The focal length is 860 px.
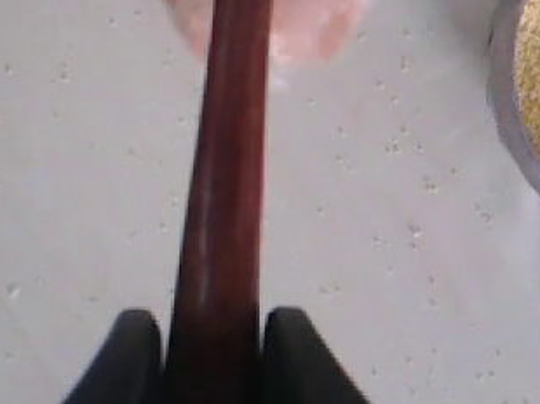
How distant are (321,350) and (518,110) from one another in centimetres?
21.6

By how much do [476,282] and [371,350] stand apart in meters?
0.053

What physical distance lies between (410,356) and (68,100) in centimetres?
17.9

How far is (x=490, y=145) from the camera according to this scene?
370 millimetres

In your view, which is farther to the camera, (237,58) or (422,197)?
(422,197)

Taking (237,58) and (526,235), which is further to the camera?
(526,235)

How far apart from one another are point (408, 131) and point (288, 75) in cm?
5.6

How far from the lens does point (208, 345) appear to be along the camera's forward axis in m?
0.106

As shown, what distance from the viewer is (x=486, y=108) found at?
368 mm

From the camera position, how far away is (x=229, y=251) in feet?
0.352

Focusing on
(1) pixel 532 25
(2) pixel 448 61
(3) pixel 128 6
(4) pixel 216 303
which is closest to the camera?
(4) pixel 216 303

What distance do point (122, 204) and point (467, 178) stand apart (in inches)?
5.73

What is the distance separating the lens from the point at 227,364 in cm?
10.6

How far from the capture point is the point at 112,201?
34.7cm

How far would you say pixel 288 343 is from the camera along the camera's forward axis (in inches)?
4.19

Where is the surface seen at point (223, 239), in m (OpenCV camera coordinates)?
(-0.006, 0.005, 0.107)

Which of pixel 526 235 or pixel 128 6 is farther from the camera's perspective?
pixel 526 235

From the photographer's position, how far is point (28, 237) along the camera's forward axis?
0.344m

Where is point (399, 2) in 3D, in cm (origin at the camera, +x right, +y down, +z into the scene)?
(5.4, -8.3, 35.7)

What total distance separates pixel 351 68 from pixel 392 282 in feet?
0.302

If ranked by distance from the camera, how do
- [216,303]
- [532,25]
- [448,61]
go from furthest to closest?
1. [448,61]
2. [532,25]
3. [216,303]

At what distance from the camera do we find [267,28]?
113 millimetres

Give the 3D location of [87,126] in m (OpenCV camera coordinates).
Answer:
(-0.074, -0.031, 0.342)
